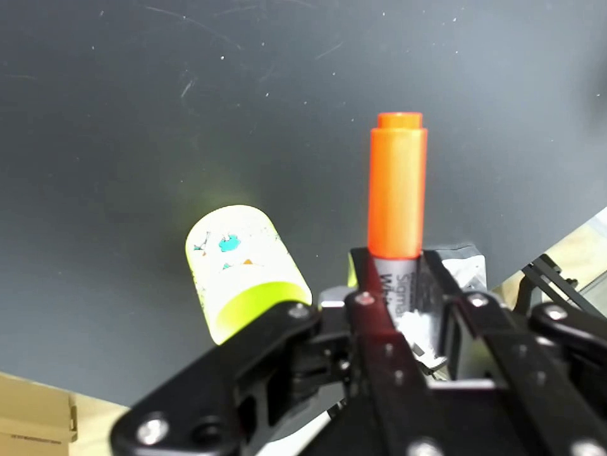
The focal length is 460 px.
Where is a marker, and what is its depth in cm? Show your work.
Location: (399, 133)
Endpoints: (368, 217), (423, 219)
Apparent span = sqrt((423 - 368)^2 + (219 - 217)^2) = 55 px
Actual span ≈ 1.9 cm
Distance = focal length * actual span / apparent span = 460 * 1.9 / 55 = 15.9 cm
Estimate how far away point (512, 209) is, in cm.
60.1
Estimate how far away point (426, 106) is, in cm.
42.6
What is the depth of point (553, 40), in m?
0.439
